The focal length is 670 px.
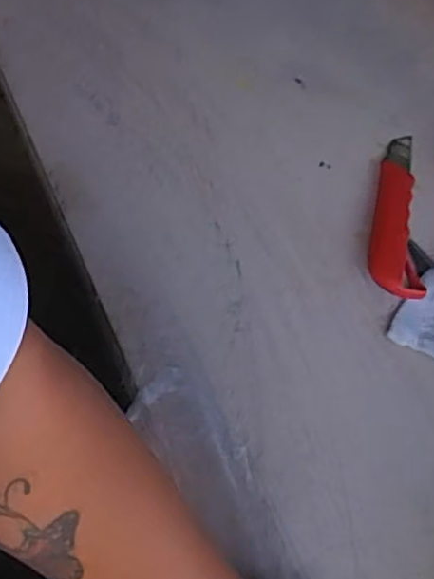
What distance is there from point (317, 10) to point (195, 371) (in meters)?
0.387

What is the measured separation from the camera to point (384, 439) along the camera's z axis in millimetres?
463

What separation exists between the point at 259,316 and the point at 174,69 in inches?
10.01

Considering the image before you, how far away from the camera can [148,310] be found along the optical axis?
502mm

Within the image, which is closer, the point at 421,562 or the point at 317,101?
the point at 421,562

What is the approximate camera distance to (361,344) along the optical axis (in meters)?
0.494

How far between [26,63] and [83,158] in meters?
0.121

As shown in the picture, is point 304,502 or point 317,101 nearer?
point 304,502

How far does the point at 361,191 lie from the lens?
56.1 cm

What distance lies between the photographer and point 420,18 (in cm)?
65.9

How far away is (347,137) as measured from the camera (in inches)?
23.03

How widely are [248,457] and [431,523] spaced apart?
123 mm

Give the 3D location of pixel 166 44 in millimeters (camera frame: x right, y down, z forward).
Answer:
(-48, -227, 630)

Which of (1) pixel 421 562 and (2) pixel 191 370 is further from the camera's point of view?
(2) pixel 191 370

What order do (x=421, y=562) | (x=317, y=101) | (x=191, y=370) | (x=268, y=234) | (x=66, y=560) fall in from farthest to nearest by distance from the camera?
(x=317, y=101) > (x=268, y=234) > (x=191, y=370) > (x=421, y=562) > (x=66, y=560)

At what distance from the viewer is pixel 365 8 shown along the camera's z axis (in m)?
0.664

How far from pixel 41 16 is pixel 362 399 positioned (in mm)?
460

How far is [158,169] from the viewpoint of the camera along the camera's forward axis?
56.5cm

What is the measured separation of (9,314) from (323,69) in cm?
47.6

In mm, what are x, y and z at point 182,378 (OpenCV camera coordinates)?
(-25, 64, 479)

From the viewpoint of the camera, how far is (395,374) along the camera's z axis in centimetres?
48.4

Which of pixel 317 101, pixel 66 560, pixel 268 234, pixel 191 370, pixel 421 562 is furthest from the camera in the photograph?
pixel 317 101

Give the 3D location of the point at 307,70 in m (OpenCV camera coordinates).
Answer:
(0.080, -0.196, 0.623)
